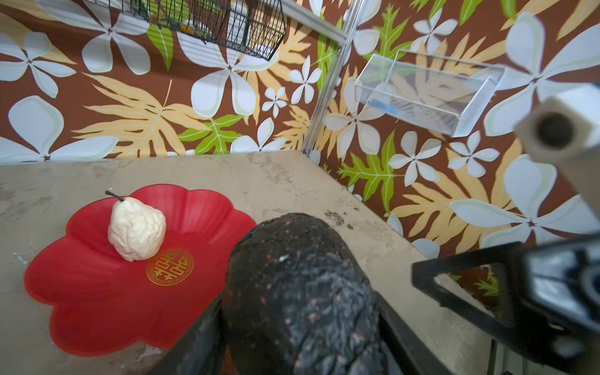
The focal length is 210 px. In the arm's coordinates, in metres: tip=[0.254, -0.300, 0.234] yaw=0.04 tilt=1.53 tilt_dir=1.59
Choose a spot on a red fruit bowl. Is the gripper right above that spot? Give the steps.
Red fruit bowl: pixel (119, 302)
Spot straight below the gripper: (297, 307)
Gap right in the image ≈ -0.157 m
Gap up in the image ≈ 0.106 m
Image right, in the arm's axes = (cos(yaw), sin(yaw)) = (cos(0.04), sin(0.04)) = (0.999, 0.040)
Image up, in the arm's axes = (-sin(yaw), cos(yaw)) = (-0.040, 0.999)
Move = gap right × image right + gap up × image up = -0.157 × (0.999, 0.040) + 0.106 × (-0.040, 0.999) = (-0.161, 0.100) m
New position = tip + move = (0.254, -0.300) + (-0.161, 0.100) = (0.093, -0.200) m
Length of the move = √((-0.161)² + 0.100²) = 0.190 m
Lined up (within 0.02 m)? 0.190 ≥ 0.02, so no
